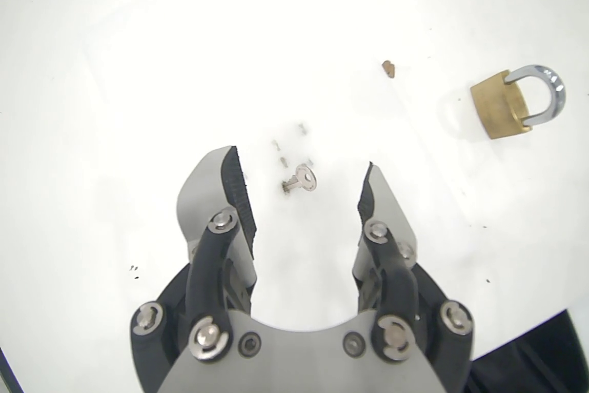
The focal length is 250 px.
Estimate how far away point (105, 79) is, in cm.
19.0
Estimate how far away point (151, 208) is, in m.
0.19
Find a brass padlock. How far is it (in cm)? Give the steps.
Location: (502, 110)
Endpoints: (480, 118), (560, 78)
Size in pixels = sqrt((560 - 480)^2 + (118 - 78)^2) = 89 px
Real size ≈ 5.8 cm
Distance = focal length * real size / size in pixels = 250 * 5.8 / 89 = 16.3 cm
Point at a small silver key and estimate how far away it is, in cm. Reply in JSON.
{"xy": [304, 179], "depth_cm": 18.0}
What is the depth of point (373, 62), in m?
0.19
